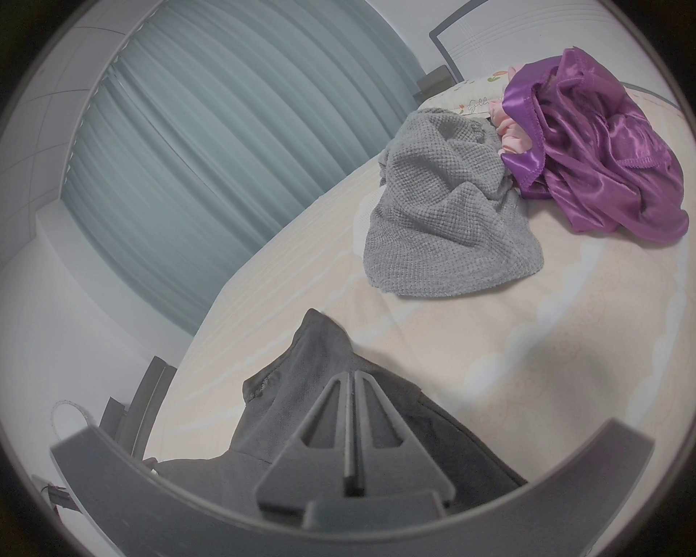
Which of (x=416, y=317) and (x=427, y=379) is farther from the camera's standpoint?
(x=416, y=317)

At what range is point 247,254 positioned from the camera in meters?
1.397

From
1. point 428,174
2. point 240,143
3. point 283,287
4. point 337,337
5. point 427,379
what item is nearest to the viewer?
point 427,379

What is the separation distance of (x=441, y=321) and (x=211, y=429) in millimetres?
326

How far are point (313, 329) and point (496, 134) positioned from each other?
0.937ft

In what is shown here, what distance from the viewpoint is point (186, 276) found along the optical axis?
144.7cm

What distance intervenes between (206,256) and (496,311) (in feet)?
5.976

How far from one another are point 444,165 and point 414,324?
11.4 centimetres

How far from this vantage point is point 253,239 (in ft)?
4.396

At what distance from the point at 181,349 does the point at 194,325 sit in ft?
1.124

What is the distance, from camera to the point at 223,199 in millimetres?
1154

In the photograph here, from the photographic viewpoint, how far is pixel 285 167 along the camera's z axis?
1.106 meters

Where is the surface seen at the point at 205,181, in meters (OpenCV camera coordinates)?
(-1.025, -0.702, 1.060)

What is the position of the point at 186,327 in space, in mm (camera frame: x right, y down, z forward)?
(-1948, 600, 1809)

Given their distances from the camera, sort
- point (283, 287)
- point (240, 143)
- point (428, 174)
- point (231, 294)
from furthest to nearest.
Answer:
point (240, 143) → point (231, 294) → point (283, 287) → point (428, 174)

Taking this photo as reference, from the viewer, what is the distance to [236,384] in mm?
223

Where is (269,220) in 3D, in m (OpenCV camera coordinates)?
(-0.568, -0.422, 1.282)

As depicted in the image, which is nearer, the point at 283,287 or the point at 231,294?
the point at 283,287

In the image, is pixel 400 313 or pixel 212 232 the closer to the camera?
pixel 400 313

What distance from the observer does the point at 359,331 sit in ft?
0.518

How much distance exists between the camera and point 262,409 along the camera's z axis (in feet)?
0.466

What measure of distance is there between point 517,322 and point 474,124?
0.168 meters

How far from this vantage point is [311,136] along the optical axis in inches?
40.31
